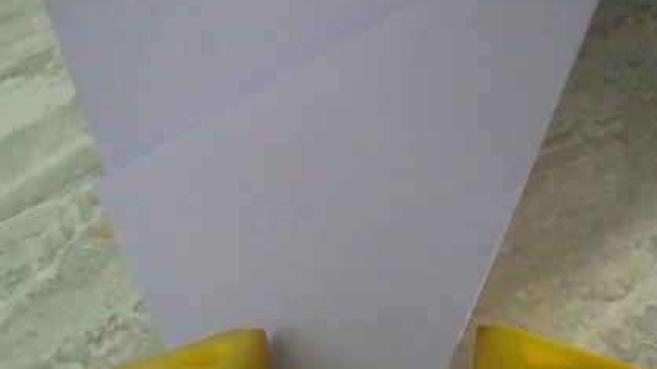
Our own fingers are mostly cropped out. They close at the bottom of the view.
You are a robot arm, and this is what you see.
Tell me the end-effector-frame translation to the paper located at x=322, y=21. Report lengths in metres. Round it.
Answer:
Left 0.01 m, then up 0.04 m, then forward 0.03 m
